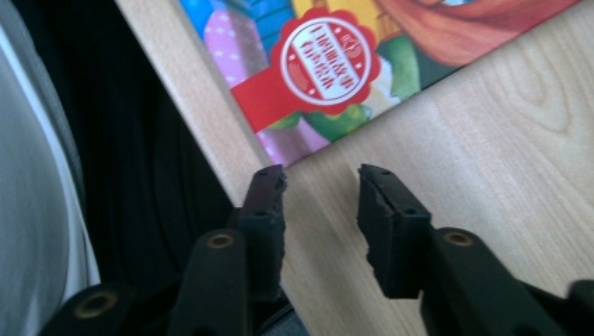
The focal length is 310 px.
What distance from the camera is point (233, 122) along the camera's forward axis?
0.372 feet

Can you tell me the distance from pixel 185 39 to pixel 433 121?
9.8cm

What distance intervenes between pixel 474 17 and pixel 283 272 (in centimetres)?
11.9

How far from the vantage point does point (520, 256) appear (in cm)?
11.1

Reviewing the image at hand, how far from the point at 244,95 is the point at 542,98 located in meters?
0.112

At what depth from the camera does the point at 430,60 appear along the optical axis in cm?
11.4

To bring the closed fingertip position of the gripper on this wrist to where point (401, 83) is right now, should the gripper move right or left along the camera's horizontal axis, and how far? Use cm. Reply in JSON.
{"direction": "right", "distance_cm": 3.0}

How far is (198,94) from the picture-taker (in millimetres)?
114

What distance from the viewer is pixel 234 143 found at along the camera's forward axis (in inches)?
4.45

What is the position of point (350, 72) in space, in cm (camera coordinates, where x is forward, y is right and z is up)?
(11.4, 2.0, 3.6)

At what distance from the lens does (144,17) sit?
11.5cm

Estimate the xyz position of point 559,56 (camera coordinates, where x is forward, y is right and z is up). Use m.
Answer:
(0.113, 0.099, 0.042)

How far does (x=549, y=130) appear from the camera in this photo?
113mm

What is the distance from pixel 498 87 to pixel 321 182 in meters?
0.075

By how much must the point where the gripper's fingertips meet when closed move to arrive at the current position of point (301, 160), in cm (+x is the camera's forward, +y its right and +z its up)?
(0.1, -0.7, 0.9)

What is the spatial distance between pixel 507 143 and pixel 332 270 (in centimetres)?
8.0

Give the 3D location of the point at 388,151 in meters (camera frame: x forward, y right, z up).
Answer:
(0.113, 0.034, 0.006)

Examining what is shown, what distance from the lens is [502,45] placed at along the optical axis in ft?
0.373

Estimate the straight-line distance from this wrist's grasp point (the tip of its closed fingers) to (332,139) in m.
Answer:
0.018

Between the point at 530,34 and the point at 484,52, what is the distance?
19 mm

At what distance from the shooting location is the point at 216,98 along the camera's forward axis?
0.114m

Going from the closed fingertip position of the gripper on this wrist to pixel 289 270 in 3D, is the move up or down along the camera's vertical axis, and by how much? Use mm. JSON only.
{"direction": "down", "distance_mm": 31}
